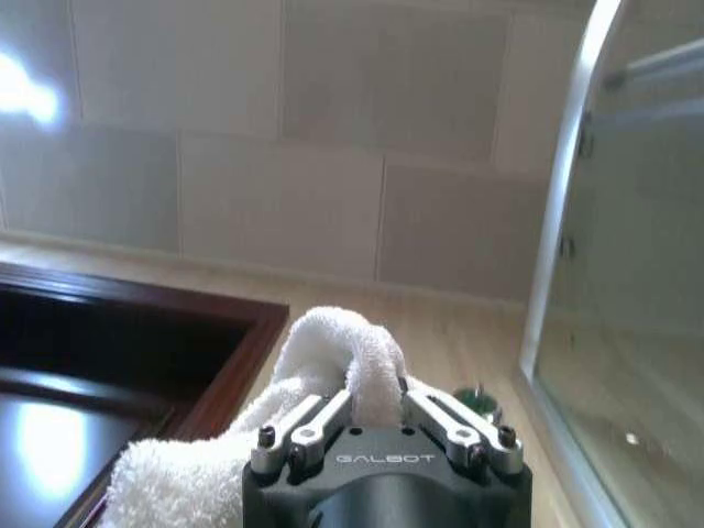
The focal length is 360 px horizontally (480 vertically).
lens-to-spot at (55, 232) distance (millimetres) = 1097
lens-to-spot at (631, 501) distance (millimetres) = 438
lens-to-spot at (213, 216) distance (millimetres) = 1029
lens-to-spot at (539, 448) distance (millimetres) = 560
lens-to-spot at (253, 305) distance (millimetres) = 853
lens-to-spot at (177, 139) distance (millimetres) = 993
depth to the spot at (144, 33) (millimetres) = 944
